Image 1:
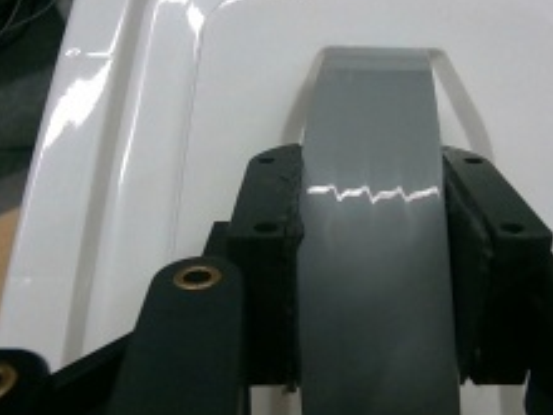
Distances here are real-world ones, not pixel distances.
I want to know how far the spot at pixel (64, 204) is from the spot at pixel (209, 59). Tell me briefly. Close to 5.8 cm.
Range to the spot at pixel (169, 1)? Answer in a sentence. The camera is 16.3 cm from the spot at pixel (169, 1).
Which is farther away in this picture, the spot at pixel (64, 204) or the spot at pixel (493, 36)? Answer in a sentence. That would be the spot at pixel (493, 36).
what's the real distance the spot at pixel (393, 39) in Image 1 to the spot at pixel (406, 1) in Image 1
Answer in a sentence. It comes to 1.4 cm.
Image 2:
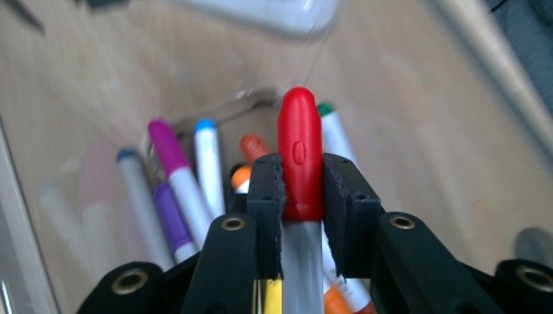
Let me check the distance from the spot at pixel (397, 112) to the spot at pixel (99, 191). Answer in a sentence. I'd say 24.3 cm.
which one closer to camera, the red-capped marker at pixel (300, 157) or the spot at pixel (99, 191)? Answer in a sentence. It looks like the red-capped marker at pixel (300, 157) is nearer.
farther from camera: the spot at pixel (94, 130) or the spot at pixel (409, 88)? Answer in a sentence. That would be the spot at pixel (409, 88).
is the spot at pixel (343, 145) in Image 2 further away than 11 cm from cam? yes
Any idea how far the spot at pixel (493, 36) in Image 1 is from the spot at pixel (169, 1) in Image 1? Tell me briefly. Estimated: 9.5 cm.
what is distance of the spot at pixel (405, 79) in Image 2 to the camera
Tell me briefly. Close to 26.1 cm.
